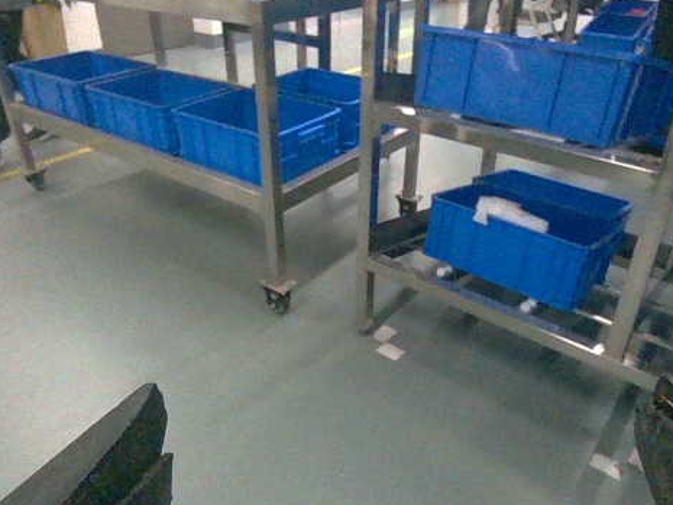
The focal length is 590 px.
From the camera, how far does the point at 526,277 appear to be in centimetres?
138.6

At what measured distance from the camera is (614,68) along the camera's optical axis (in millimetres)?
1054

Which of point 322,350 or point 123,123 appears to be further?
point 123,123

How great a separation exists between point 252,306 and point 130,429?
1744 mm

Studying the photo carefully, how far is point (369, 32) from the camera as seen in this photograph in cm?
126.3

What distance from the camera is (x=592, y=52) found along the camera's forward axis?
1.059 meters

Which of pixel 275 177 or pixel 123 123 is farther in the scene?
pixel 123 123

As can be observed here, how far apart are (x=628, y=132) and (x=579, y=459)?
2.363 ft

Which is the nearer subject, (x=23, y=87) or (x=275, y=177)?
(x=275, y=177)

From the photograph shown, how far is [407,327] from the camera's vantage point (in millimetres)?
1709

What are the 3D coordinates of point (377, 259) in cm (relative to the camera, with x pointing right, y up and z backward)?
(10.6, -2.0, -153.8)

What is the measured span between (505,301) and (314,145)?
706 mm

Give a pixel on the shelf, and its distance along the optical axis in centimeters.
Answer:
[663, 174], 98.9 centimeters

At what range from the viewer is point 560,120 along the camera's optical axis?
114.0 cm

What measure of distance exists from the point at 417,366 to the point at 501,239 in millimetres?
416

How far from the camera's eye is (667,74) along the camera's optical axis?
1183 mm

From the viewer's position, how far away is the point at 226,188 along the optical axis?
5.602ft

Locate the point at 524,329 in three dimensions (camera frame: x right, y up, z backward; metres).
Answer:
(0.423, -0.174, -1.305)
